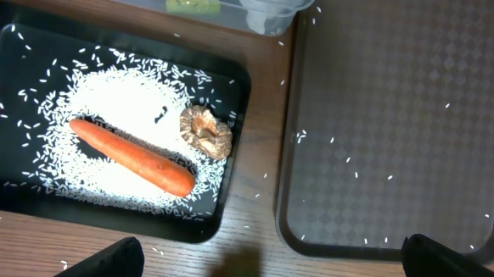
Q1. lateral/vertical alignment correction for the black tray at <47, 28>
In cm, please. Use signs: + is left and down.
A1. 23.1, -6.4

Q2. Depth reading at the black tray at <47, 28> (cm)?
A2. 27.9

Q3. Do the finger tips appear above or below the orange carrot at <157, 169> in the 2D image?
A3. below

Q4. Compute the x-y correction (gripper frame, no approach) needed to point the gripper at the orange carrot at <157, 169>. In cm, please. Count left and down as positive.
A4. 11.6, 6.4

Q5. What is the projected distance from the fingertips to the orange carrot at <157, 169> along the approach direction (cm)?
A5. 16.8

